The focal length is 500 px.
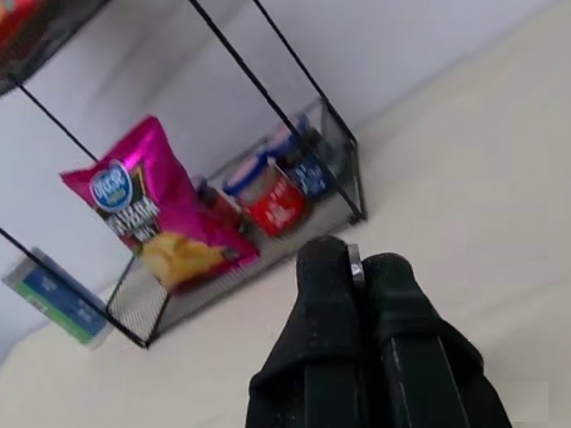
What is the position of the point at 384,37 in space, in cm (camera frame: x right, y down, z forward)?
(11.3, -20.1, 57.0)

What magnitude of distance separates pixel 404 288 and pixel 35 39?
488mm

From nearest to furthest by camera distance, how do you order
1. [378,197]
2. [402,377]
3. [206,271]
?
[402,377] → [378,197] → [206,271]

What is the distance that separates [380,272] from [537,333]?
0.661 ft

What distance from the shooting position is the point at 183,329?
1.721 ft

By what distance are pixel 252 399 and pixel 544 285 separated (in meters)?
0.251

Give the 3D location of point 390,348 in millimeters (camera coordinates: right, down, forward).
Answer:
(14, 18, 65)

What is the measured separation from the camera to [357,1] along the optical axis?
21.86 inches

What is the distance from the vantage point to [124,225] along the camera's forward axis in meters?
0.515

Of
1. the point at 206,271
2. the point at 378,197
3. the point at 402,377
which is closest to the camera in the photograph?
the point at 402,377

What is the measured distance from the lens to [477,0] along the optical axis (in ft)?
1.777

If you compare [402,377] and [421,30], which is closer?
[402,377]

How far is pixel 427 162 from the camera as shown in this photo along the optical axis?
454 mm

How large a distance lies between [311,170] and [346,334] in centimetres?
44.7

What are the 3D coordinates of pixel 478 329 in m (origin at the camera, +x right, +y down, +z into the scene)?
(0.110, 0.066, 0.274)

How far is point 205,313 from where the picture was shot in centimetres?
51.9

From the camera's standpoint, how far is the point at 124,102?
25.51 inches

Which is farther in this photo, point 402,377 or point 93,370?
point 93,370

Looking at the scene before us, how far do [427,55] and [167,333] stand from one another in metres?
0.431

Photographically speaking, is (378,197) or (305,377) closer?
(305,377)

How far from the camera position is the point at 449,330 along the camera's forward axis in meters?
0.069

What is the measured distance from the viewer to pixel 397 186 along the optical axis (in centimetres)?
45.6

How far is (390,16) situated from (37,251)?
51.7 cm
